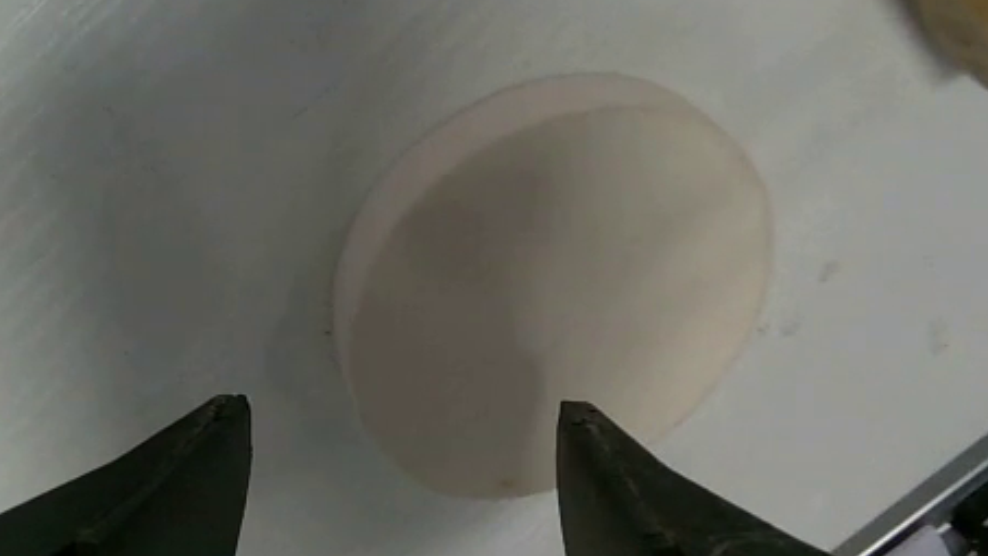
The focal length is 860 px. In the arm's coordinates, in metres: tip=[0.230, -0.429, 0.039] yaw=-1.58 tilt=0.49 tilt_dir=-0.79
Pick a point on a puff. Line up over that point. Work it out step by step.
Puff: at (555, 282)
Going straight down, the gripper lands at: (371, 366)
Offset right in the picture ~ 0.039 m
Offset up in the picture ~ 0.010 m
Picture right, in the arm's axes = (cos(yaw), sin(yaw)) = (cos(-1.58), sin(-1.58)) = (-0.009, -1.000)
Picture up, in the arm's axes = (-sin(yaw), cos(yaw)) = (1.000, -0.009)
Move = offset right * picture right + offset up * picture up = 0.039 * (-0.009, -1.000) + 0.010 * (1.000, -0.009) = (0.010, -0.039) m
Target = tip + move = (0.230, -0.429) + (0.010, -0.039) = (0.240, -0.468) m
Distance to move = sqrt(0.010**2 + (-0.039)**2) = 0.040 m
Lined up already (within 0.02 m)? 0.040 >= 0.02, so no
